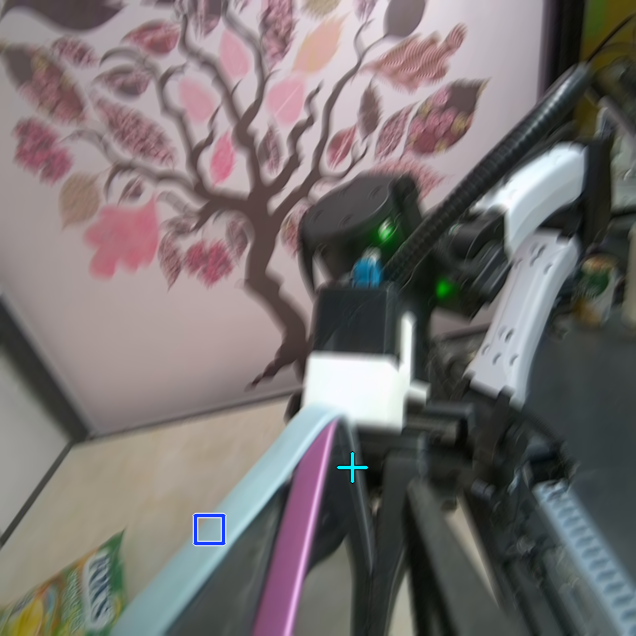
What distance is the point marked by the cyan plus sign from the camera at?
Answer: 4.3 in
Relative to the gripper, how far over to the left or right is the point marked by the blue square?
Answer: Left: 1.1 in
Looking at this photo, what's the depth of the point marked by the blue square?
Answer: 2.8 in
